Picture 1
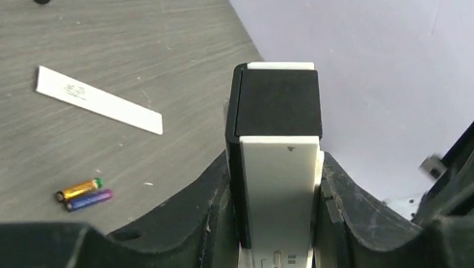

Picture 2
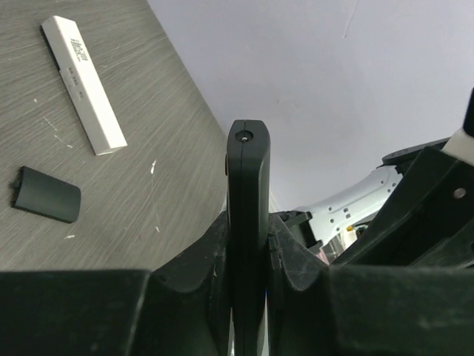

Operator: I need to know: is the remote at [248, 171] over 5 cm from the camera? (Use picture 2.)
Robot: yes
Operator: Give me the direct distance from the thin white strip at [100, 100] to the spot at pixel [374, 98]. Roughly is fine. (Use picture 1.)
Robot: Estimated: 54 cm.
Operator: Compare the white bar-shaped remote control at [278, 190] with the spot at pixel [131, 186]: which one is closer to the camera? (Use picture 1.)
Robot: Looks like the white bar-shaped remote control at [278, 190].
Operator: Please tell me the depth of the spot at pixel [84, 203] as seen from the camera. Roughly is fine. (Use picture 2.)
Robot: Close to 33 cm.
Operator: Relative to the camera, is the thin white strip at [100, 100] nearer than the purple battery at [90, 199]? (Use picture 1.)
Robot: no
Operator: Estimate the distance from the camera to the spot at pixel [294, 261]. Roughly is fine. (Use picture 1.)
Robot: The depth is 13 cm.
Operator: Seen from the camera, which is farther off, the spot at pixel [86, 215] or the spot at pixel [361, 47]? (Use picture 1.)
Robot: It would be the spot at pixel [361, 47].
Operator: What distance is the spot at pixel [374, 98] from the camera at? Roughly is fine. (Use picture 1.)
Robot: Close to 80 cm.
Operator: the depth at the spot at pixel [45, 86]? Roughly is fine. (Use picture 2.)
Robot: It's 34 cm away.
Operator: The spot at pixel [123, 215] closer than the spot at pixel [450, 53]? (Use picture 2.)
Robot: yes
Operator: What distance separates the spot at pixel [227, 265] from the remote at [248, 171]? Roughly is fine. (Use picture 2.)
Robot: Best guess: 3 cm.
